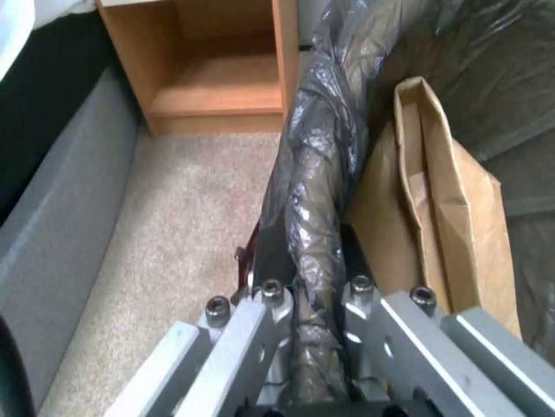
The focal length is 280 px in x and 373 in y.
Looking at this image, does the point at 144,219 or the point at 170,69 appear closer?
the point at 144,219

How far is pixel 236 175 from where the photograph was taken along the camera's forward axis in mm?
701

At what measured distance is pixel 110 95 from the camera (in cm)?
67.3

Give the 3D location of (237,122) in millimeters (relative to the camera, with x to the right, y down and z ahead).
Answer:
(-105, -173, 772)

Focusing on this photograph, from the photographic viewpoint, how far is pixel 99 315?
0.576 metres

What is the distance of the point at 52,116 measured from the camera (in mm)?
533

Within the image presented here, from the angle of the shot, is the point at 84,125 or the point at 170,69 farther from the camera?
the point at 170,69

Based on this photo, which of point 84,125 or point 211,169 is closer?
point 84,125

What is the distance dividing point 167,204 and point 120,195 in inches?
4.95

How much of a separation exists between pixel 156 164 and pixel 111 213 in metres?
0.148

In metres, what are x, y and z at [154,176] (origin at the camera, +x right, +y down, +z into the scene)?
(-0.316, -0.062, 0.743)

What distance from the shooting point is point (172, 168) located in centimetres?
74.3

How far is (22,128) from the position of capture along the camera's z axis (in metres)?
0.476

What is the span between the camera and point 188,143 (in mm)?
781

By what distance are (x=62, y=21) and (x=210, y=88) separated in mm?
340

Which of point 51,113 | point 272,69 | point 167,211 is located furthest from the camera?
point 272,69

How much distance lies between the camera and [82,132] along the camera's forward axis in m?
0.586

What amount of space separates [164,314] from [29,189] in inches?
11.25

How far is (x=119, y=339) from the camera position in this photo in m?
0.547

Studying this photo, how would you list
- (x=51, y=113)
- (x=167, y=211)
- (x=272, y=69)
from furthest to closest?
(x=272, y=69) → (x=167, y=211) → (x=51, y=113)

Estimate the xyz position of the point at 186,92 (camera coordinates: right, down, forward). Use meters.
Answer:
(-0.250, -0.240, 0.794)

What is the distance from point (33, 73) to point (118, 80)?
0.228 metres

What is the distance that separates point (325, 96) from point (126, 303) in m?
0.590
